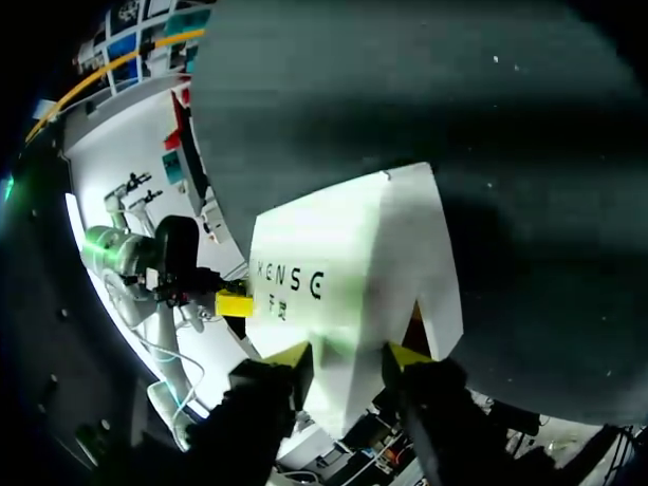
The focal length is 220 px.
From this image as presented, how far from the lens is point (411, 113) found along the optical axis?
110mm

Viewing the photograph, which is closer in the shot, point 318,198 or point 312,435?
point 318,198

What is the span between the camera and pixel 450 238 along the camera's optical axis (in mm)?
128

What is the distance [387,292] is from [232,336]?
11.433 feet

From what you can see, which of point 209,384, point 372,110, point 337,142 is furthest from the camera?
point 209,384

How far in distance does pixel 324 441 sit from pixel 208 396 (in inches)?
97.01

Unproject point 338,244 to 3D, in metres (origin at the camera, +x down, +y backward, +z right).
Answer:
(0.001, -0.122, 0.008)

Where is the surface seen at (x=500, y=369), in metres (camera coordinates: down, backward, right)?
(0.109, -0.123, 0.153)

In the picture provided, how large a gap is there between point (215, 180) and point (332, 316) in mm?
620

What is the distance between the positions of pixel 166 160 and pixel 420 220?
222.5 cm

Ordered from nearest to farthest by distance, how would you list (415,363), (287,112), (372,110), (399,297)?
1. (415,363)
2. (399,297)
3. (372,110)
4. (287,112)

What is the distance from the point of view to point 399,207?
107mm

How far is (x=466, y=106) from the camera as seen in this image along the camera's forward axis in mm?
82

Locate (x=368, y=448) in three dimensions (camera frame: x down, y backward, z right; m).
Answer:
(2.908, -2.082, 0.552)

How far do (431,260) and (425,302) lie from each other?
0.03m

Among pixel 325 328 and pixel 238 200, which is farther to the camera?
pixel 238 200

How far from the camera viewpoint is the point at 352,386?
98mm

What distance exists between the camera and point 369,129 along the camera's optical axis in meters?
0.14

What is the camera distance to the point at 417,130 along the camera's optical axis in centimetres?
11.3

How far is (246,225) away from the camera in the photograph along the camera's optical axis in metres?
0.50

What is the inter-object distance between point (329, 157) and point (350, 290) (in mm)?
126

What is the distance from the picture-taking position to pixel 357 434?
2.34 meters

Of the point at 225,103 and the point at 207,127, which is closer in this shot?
the point at 225,103
